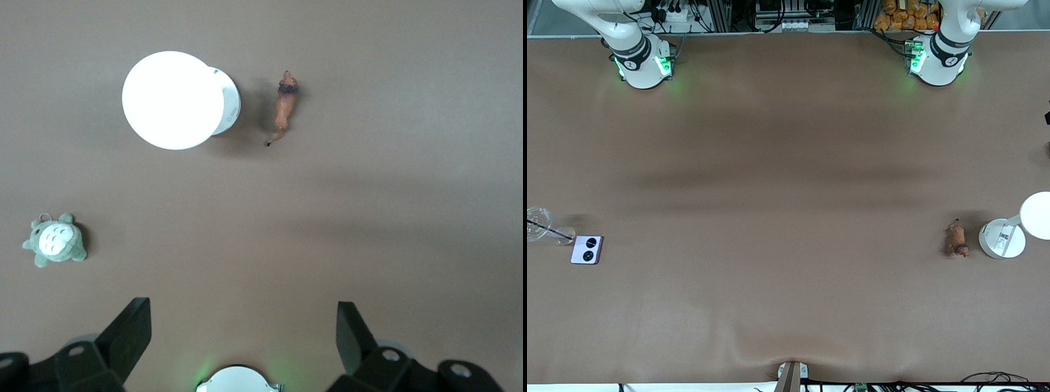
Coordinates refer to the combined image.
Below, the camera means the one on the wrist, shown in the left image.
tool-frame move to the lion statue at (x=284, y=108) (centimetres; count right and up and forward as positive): (+4.3, +18.2, +38.9)
